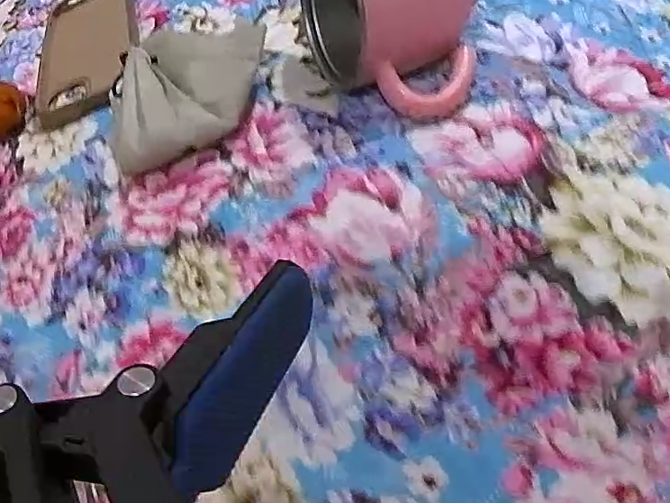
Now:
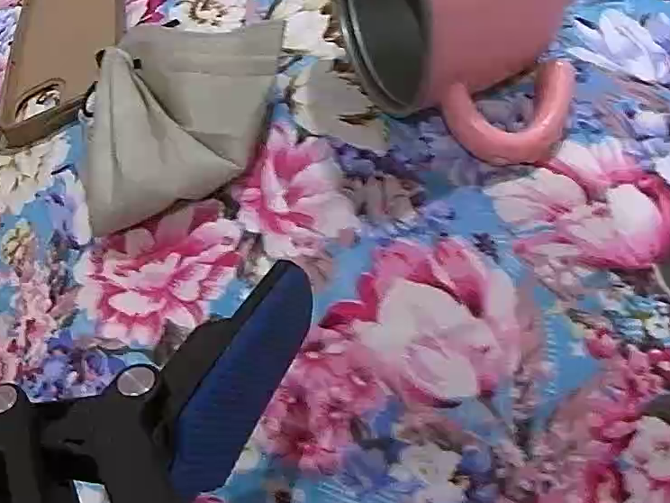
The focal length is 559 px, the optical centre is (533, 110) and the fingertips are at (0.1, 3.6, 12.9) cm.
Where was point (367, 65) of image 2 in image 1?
[325, 56]
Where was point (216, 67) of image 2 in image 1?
[213, 57]
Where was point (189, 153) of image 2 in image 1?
[195, 113]
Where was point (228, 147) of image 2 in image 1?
[223, 110]
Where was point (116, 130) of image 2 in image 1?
[141, 100]
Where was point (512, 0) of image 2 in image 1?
[424, 1]
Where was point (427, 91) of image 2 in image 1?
[363, 68]
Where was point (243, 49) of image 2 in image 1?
[233, 44]
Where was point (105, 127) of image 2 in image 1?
[132, 100]
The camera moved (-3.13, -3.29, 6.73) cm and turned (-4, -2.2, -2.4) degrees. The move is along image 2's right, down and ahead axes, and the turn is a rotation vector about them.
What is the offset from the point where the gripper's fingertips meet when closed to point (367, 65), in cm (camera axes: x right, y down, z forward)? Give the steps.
Match in image 1: (325, 56)
Lens distortion: small
Without the rotation = (325, 56) rotated by (4, 2.2, 2.4) degrees = (350, 9)
Parallax in y = 9 - 65 = -56 px
Pixels from centre = 9 - 110 = -101 px
Depth = (focal length * move down - pixels from centre * move ahead) / parallax = (559 * (-3.29) - (-101) * 6.73) / (-56) = (-1839.11 - (-679.73)) / (-56) = -1159.38 / (-56) = 20.7 cm
Right of the camera ~ -6.3 cm
Down from the camera ~ -1.7 cm
Offset = (right, down, depth) - fingertips = (-6.3, -1.7, 20.7) - (0.1, 3.6, 12.9) = (-6.4, -5.3, 7.8) cm
Between the fingers? no
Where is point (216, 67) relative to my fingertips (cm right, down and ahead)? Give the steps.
Match in image 1: (213, 57)
Lens distortion: too large to triangulate
Depth ~ 17.6 cm
Right of the camera ~ -11.3 cm
Down from the camera ~ -1.5 cm
Offset = (right, down, depth) - fingertips = (-11.3, -1.5, 17.6) - (0.1, 3.6, 12.9) = (-11.4, -5.1, 4.7) cm
Between the fingers? no
